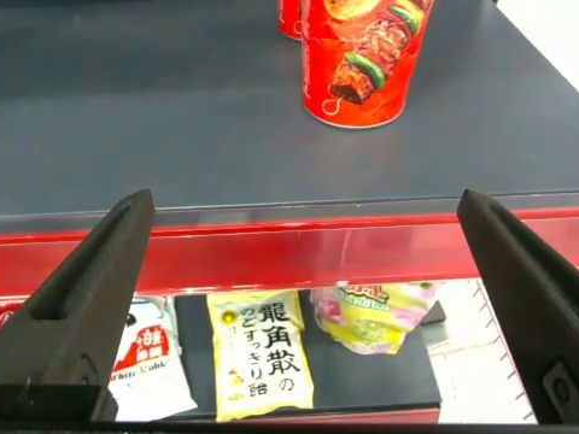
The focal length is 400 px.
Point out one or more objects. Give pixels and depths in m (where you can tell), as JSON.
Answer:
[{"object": "red can", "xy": [360, 59]}, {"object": "red rail", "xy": [287, 248], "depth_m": 0.174}]

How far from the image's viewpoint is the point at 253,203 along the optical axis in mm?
165

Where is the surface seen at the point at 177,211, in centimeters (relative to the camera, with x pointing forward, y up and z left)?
(16.4, 0.2, 4.7)

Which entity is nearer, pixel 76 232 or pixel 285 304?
pixel 76 232

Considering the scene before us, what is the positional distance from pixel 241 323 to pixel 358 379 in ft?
0.519

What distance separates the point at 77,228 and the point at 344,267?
118mm

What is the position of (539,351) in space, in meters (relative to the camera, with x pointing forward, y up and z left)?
(0.087, -0.029, -0.054)

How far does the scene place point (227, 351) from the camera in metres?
0.476

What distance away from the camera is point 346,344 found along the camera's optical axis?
50.3 cm

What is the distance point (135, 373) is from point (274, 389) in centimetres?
16.7

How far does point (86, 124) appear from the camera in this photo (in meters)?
0.197

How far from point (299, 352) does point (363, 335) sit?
0.082 metres

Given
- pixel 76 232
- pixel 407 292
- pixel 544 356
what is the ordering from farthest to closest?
pixel 407 292
pixel 76 232
pixel 544 356

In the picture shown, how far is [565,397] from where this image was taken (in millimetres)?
79

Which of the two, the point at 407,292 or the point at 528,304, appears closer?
the point at 528,304

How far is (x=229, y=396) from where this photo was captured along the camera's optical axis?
1.469 ft

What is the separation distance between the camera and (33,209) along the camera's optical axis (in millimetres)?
162

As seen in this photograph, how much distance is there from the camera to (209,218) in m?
0.166
